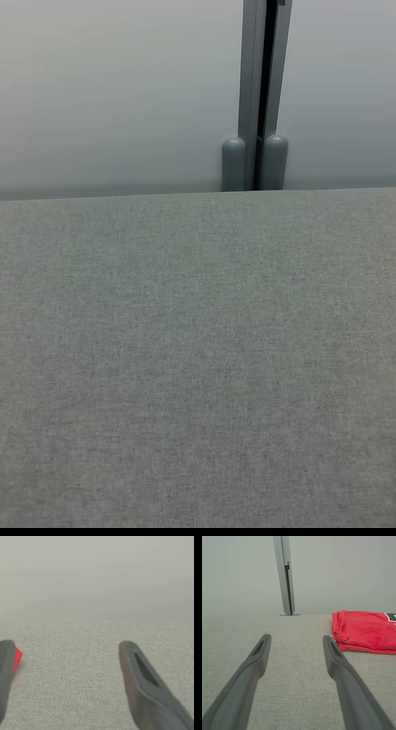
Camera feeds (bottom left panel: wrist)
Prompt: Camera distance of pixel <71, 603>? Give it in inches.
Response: roughly 30.1 inches

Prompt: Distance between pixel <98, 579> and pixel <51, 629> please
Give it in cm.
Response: roughly 33.5 centimetres

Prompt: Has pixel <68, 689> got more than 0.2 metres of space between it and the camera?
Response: yes

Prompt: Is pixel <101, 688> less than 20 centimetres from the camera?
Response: no

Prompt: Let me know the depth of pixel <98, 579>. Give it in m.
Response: roughly 0.724 metres

